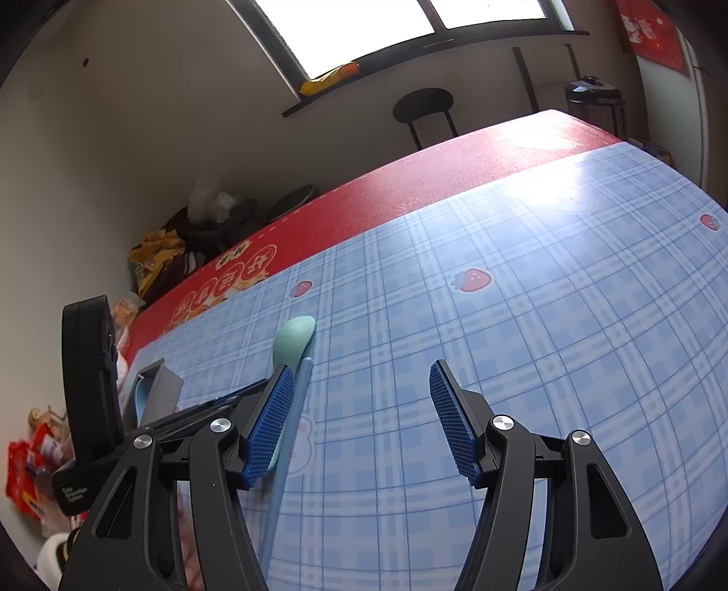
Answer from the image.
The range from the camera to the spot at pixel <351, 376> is 7.6 inches.
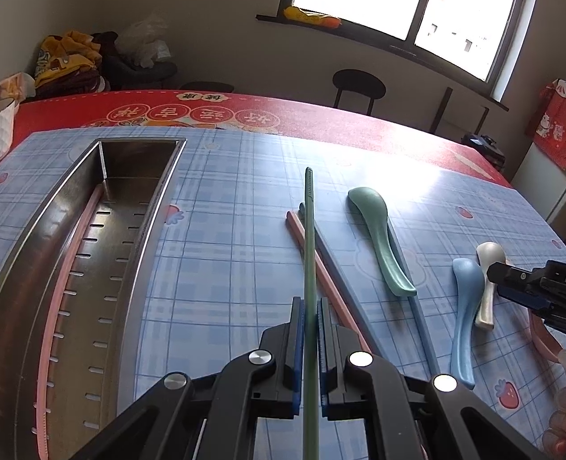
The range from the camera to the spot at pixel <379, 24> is 41.0 inches.
